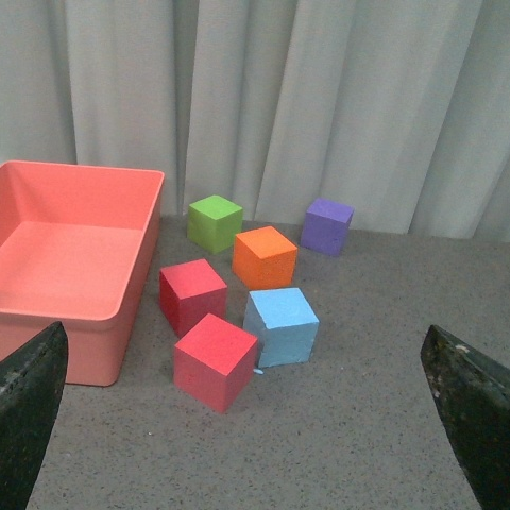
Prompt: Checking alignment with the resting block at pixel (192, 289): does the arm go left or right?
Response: Left, that's it.

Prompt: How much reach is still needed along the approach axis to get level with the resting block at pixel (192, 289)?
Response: About 316 mm.

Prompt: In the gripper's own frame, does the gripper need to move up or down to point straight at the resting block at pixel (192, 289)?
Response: Move down.

